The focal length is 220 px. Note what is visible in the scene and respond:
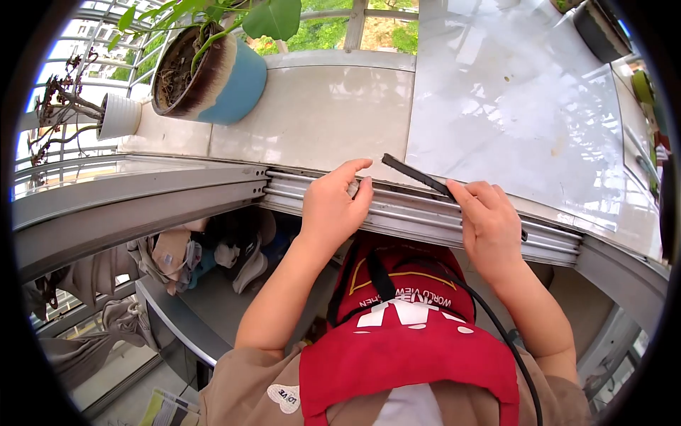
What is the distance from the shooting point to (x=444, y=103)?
0.29m

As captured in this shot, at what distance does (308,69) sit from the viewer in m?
0.33

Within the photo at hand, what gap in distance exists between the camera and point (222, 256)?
0.52m

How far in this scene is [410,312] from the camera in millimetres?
246

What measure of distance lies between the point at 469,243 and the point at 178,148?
2.113ft

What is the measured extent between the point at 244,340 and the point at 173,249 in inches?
10.28

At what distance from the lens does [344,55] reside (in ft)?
1.02

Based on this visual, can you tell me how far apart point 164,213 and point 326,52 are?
0.42m

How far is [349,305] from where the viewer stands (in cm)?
37.4

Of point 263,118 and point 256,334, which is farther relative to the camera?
point 263,118

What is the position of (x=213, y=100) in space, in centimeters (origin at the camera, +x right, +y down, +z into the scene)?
(-20.1, -16.8, 25.8)

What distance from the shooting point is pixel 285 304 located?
0.824 feet

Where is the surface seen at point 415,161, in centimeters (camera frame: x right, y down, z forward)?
(10.9, -7.5, 31.9)

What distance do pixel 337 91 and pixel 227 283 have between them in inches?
25.47

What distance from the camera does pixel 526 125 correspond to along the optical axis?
25.5cm

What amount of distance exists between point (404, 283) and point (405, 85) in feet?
1.08

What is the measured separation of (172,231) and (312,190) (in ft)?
1.14

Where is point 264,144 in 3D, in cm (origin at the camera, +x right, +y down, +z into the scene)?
(-14.7, -12.0, 36.9)

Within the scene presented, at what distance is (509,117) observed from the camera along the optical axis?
26.3cm
